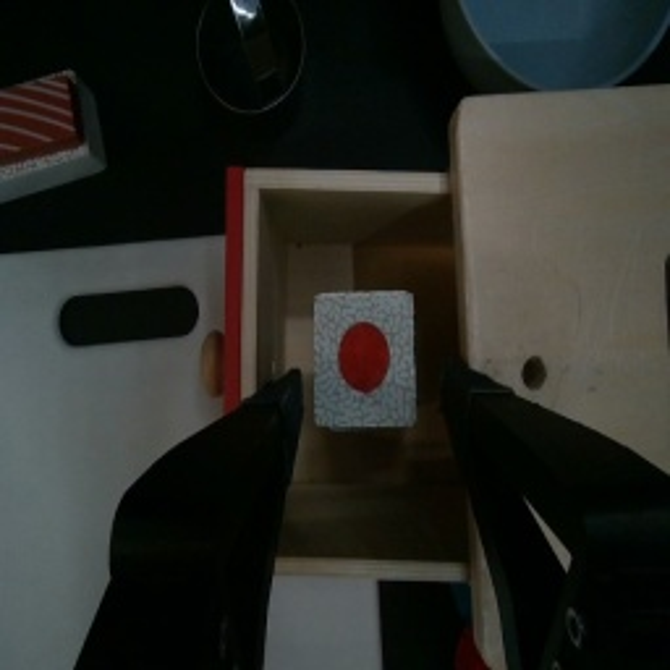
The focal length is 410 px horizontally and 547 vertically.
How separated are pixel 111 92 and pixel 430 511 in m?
0.26

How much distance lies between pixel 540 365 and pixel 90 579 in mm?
260

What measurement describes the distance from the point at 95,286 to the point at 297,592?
0.18 meters

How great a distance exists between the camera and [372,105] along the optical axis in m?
0.26

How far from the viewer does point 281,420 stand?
0.12m

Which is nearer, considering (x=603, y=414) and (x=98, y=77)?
(x=603, y=414)

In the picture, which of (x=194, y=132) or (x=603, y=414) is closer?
(x=603, y=414)

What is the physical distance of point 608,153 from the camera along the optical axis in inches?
5.90

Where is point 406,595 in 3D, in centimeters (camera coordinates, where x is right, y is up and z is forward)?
(4.3, -12.0, 25.1)

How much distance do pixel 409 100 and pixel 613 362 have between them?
172 mm

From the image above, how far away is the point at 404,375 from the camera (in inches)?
6.15

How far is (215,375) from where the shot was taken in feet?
0.64

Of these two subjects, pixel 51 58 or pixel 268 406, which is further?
pixel 51 58

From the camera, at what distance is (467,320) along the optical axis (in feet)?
0.48

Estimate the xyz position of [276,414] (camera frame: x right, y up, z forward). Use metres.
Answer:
(-0.017, -0.017, 0.115)

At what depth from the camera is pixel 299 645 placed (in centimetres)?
24.7

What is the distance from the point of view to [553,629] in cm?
8.1

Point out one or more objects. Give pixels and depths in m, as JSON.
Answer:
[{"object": "box", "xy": [564, 223], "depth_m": 0.148}, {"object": "sushi", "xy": [365, 354], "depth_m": 0.156}]
